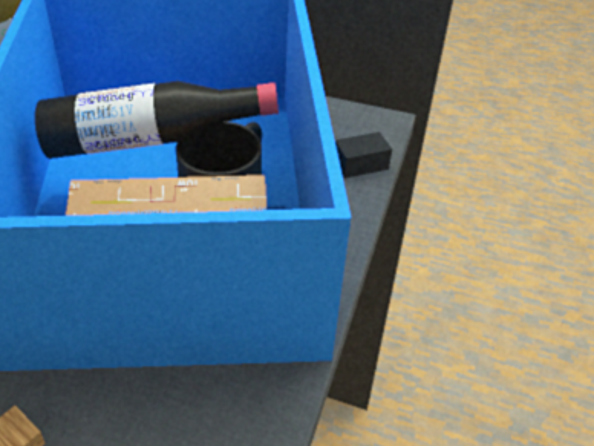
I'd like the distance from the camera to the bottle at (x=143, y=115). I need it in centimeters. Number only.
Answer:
62.0
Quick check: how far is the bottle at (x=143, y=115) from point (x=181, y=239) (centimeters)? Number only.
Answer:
19.6
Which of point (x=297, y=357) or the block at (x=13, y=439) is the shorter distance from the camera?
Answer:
block at (x=13, y=439)
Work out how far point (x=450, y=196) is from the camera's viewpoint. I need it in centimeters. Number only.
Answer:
207.1
